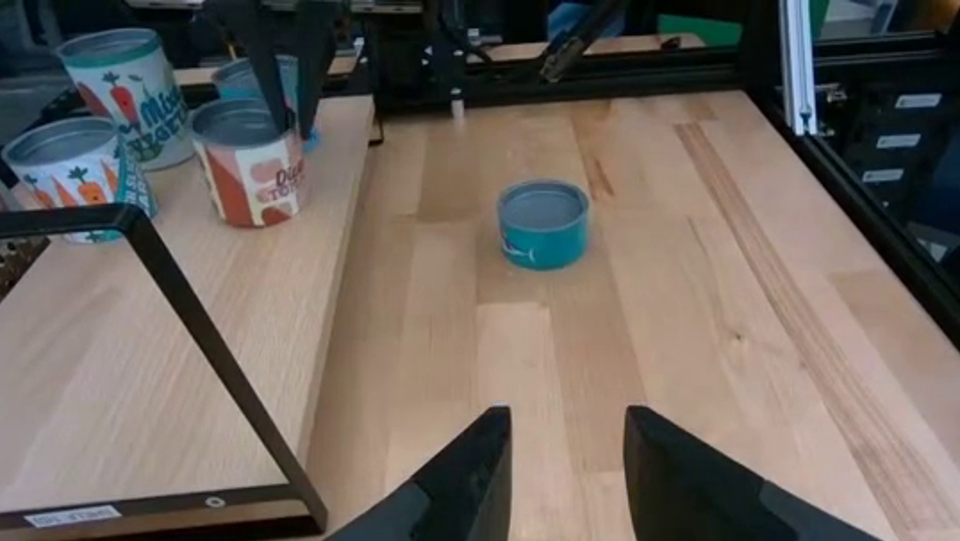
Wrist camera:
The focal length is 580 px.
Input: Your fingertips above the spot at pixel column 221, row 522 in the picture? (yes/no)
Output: Yes.
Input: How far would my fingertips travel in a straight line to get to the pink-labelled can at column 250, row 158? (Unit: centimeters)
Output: 31.2 cm.
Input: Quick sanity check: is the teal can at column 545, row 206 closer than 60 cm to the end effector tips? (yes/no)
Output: Yes.
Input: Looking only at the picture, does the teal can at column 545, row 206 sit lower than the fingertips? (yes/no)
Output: No.
